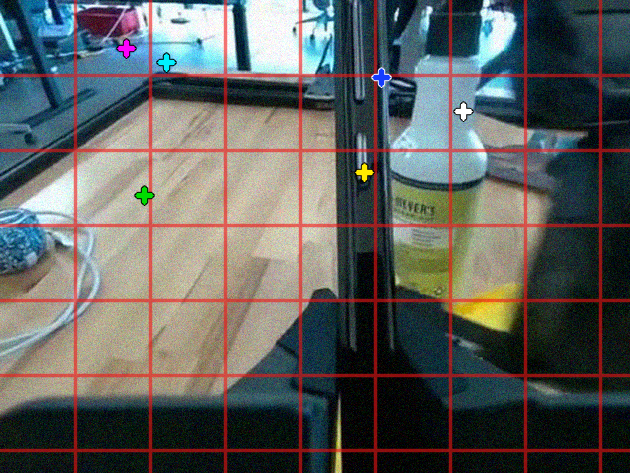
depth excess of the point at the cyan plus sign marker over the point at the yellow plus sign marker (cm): 385.7
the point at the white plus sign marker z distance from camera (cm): 28.5
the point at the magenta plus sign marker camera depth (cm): 438.5
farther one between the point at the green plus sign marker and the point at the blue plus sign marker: point at the green plus sign marker
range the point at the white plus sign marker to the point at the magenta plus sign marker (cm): 494.7
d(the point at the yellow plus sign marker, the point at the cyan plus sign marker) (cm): 440.0
